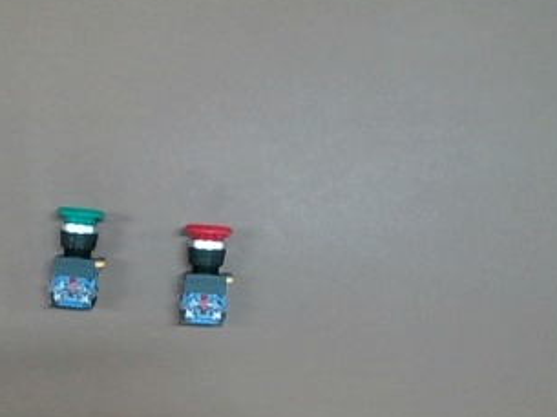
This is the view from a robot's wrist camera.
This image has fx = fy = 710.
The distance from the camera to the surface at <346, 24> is 59.4 cm.
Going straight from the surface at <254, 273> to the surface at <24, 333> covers 19.4 cm.
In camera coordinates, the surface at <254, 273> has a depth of 57.5 cm.
